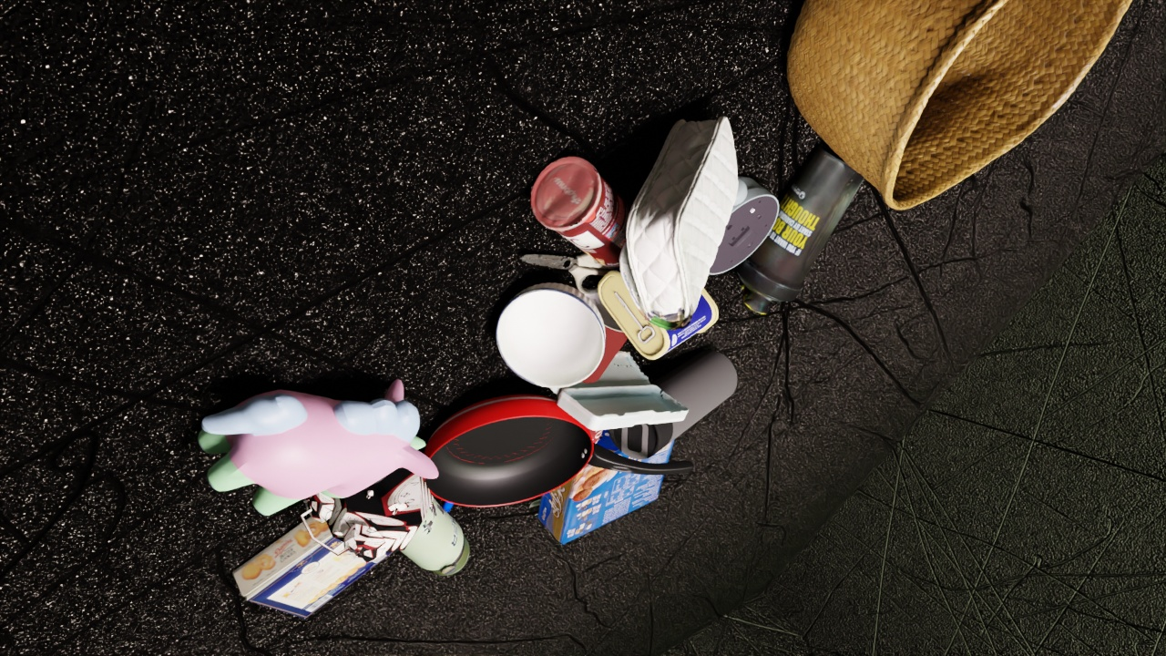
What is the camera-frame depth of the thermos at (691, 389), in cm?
120.2
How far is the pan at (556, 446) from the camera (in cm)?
105.3
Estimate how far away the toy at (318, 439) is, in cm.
78.8
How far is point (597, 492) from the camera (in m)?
1.268
